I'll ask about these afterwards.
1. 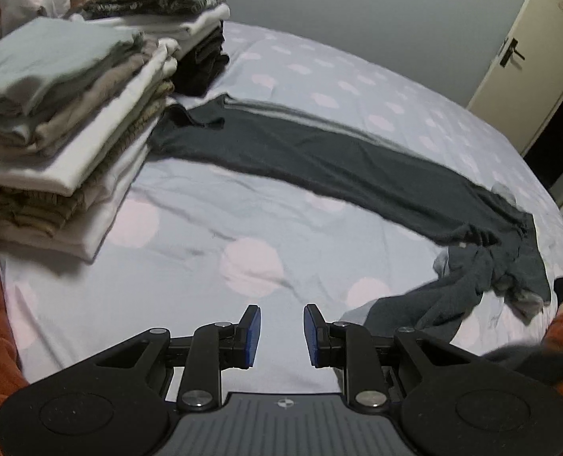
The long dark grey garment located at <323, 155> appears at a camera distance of 509 mm.
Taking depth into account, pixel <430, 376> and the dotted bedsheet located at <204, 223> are 318 mm apart.
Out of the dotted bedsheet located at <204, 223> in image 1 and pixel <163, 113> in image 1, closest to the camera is the dotted bedsheet located at <204, 223> in image 1.
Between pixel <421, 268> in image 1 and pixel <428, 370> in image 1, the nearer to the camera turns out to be pixel <428, 370> in image 1.
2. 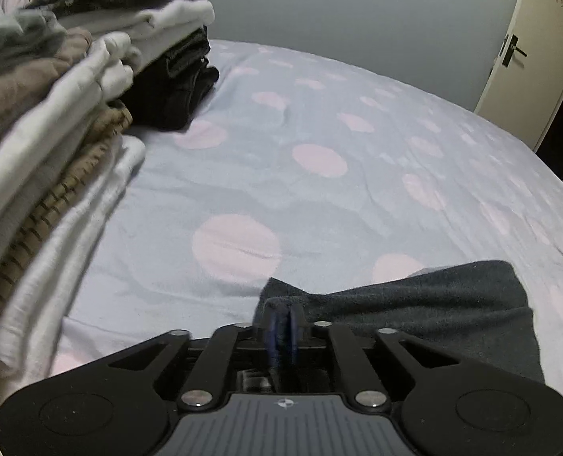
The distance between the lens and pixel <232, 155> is 334 mm.
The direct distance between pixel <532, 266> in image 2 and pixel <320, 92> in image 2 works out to 523 mm.
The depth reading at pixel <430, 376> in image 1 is 64 mm.
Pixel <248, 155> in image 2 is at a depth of 340 mm.
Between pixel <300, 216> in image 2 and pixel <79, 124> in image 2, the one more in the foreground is pixel <79, 124> in image 2.
